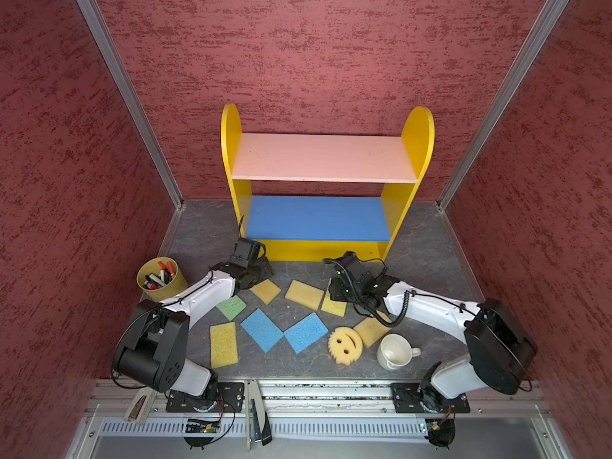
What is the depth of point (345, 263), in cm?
69.1
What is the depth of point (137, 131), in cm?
97.6
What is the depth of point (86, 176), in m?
0.73
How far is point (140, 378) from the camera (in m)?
0.44
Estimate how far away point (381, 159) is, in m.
0.79
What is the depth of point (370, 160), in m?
0.79
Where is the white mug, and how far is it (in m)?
(394, 352), 0.828 m
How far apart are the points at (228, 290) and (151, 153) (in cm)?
72.4
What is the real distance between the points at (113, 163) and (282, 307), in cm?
69.4
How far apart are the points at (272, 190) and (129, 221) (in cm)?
56.4
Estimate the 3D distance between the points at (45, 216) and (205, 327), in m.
0.51
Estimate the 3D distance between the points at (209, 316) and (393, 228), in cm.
65.9
